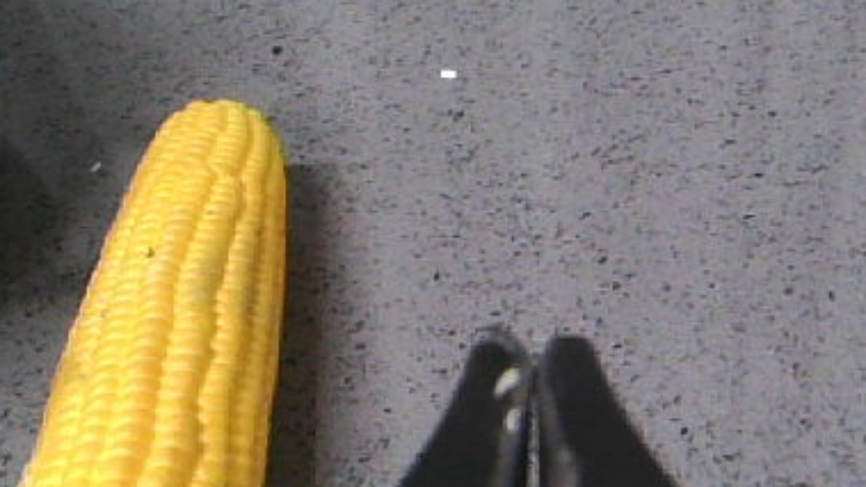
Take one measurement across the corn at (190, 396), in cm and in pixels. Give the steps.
Real span ≈ 4.9 cm
Edges: (57, 364), (270, 415)
Span in the image = sqrt((270 - 57)^2 + (415 - 364)^2) = 219 px
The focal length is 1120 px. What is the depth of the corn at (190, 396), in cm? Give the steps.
Distance from the camera = focal length * real span / span in the image = 1120 * 4.9 / 219 = 25.1 cm
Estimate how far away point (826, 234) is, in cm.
32.8
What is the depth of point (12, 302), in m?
0.32
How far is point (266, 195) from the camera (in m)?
0.30
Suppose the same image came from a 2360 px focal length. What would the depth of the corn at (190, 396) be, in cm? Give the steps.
Distance from the camera = focal length * real span / span in the image = 2360 * 4.9 / 219 = 52.8 cm
